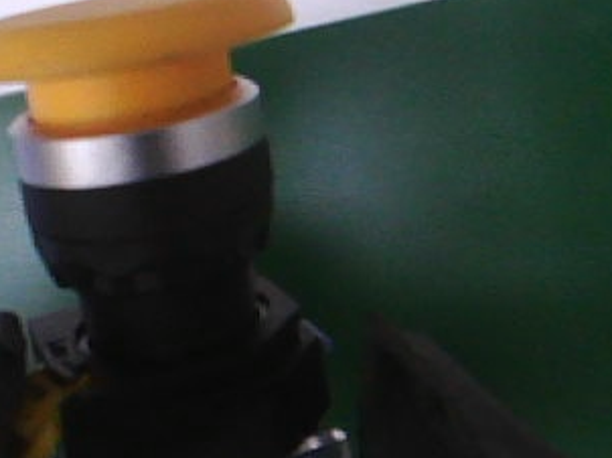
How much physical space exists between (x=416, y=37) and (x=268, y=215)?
142mm

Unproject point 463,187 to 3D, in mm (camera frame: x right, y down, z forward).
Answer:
(38, -10, 249)

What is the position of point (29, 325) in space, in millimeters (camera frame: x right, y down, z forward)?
(-36, 13, 129)

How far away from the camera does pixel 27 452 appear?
0.111m

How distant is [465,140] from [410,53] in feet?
0.082

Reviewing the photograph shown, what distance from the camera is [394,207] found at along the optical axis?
0.816 ft

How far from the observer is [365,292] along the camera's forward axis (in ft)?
0.824

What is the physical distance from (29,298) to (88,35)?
0.524 feet

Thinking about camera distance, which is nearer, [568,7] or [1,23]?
[1,23]

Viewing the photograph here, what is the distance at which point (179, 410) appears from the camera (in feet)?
0.359

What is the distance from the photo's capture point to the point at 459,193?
0.817 feet

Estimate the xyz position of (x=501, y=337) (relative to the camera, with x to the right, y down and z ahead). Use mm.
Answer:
(48, 26, 255)

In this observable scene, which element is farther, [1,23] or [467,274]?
[467,274]

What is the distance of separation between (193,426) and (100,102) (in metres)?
0.037

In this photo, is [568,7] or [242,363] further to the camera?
[568,7]

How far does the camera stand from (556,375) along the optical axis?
0.257m

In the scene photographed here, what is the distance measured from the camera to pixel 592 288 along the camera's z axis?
0.834 feet

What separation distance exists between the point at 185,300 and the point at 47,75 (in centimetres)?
2.9

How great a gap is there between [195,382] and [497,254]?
0.154m

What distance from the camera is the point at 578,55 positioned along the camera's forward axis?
0.810ft

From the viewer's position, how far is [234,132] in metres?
0.106
